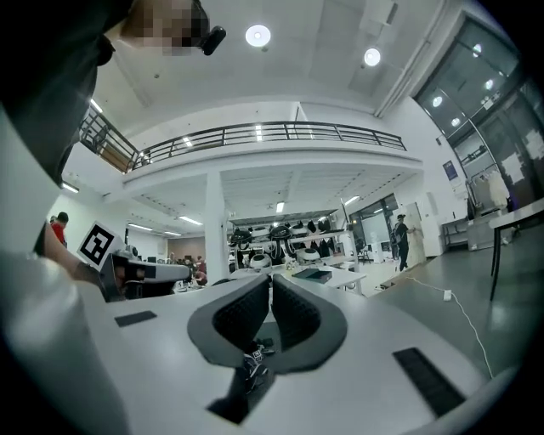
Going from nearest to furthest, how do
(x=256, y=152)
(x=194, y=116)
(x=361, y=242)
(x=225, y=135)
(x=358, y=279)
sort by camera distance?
(x=358, y=279)
(x=256, y=152)
(x=225, y=135)
(x=194, y=116)
(x=361, y=242)

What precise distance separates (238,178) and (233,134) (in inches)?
37.88

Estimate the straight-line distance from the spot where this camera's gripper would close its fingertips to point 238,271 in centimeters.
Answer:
211.1

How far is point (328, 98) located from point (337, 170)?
231.1 centimetres

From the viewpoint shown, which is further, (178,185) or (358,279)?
(178,185)

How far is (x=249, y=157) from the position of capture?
2017 mm

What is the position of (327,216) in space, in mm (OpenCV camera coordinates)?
(1126, 47, 2496)

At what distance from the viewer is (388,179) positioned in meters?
3.301

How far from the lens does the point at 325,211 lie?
2118mm

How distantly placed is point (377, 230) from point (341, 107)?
4.747 meters

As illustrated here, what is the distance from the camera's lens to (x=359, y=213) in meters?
5.527

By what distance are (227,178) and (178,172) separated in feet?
3.156

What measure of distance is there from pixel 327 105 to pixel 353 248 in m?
3.995

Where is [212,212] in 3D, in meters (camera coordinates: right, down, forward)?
(-0.848, -0.015, 1.747)

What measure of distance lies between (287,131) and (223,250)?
2.556 m

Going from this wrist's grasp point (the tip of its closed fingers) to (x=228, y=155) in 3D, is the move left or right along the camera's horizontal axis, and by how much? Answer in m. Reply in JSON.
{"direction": "left", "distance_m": 0.725}

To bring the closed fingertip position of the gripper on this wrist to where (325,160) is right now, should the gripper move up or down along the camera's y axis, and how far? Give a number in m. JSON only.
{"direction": "up", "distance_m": 0.989}

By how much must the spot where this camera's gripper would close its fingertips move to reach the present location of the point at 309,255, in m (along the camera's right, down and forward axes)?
(0.557, 0.554, 1.688)

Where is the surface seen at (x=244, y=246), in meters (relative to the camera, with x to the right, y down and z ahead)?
(-0.378, 0.447, 1.696)

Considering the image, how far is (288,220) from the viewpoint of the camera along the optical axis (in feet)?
8.234

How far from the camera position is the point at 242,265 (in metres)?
2.271

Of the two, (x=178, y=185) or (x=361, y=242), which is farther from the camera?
(x=361, y=242)

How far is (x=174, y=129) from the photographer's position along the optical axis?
10.693ft

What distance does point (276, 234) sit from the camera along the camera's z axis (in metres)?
1.782

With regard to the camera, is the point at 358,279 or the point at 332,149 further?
the point at 332,149

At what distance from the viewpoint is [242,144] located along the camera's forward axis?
1.976m

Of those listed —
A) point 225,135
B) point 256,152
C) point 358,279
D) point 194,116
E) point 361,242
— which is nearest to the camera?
point 358,279
